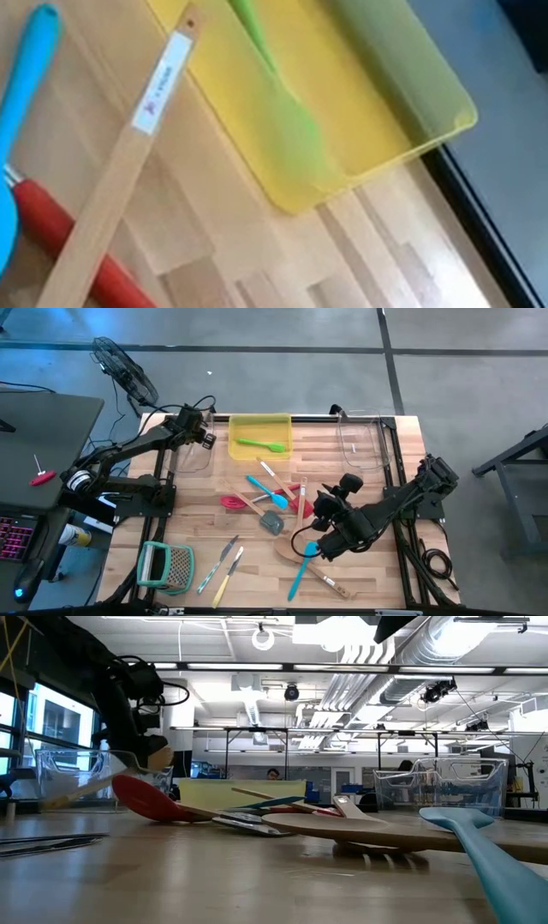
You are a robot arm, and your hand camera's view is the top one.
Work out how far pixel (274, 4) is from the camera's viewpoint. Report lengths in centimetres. 54.9 cm
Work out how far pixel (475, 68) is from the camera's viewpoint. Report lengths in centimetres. 254.0 cm
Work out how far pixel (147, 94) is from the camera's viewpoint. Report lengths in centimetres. 37.1 cm
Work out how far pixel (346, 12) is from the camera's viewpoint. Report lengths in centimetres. 56.9 cm
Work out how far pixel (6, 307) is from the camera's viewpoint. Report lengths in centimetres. 31.4 cm
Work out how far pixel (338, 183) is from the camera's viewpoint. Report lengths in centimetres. 39.1 cm
